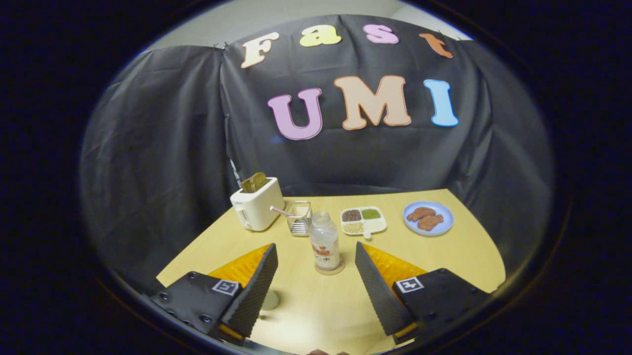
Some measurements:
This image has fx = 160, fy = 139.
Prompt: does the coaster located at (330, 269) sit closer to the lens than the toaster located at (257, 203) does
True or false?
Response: True

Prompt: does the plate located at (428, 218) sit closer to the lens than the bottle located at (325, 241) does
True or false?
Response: False

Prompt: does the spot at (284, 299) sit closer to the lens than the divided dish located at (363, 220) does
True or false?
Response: True

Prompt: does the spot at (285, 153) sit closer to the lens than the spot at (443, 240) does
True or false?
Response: False

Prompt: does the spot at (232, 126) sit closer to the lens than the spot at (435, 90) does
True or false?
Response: False

